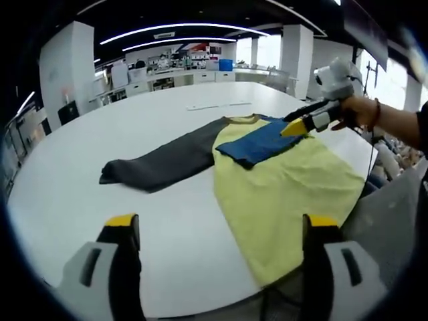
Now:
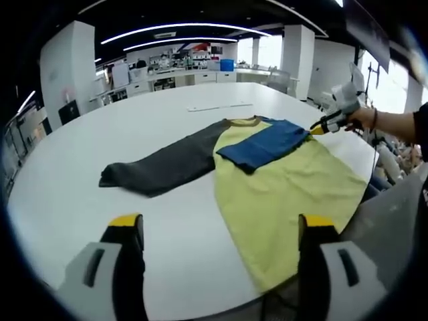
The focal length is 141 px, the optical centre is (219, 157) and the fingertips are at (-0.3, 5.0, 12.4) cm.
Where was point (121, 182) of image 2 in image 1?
[121, 178]
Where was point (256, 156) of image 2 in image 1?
[255, 152]
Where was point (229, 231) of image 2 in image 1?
[228, 226]
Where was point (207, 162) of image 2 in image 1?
[206, 158]
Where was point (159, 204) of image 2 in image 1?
[159, 199]
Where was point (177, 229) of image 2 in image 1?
[176, 224]
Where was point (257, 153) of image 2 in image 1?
[256, 149]
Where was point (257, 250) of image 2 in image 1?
[256, 244]
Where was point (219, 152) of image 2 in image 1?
[218, 148]
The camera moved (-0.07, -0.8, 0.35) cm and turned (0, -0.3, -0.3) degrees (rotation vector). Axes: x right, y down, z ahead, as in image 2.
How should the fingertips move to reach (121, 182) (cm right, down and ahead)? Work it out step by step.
Same point in image 1: (121, 178)
Lens distortion: too large to triangulate
Depth by eye ≈ 23.0 cm
Right of the camera ≈ -19.8 cm
Down from the camera ≈ 5.0 cm
From the fingertips = (right, down, depth) - fingertips = (-19.8, 5.0, 23.0) - (-0.3, 5.0, 12.4) = (-19.5, 0.0, 10.6) cm
Between the fingers? no
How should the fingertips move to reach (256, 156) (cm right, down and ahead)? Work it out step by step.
Same point in image 1: (255, 152)
Lens distortion: small
With the camera's turn undone = (255, 152) rotated by (0, 0.3, 0.3) degrees = (256, 152)
Shift in y = 152 - 156 = -4 px, too small to triangulate
Depth by eye ≈ 30.3 cm
Right of the camera ≈ 8.1 cm
Down from the camera ≈ -0.1 cm
From the fingertips = (right, down, depth) - fingertips = (8.1, -0.1, 30.3) - (-0.3, 5.0, 12.4) = (8.4, -5.1, 17.9) cm
Between the fingers? no
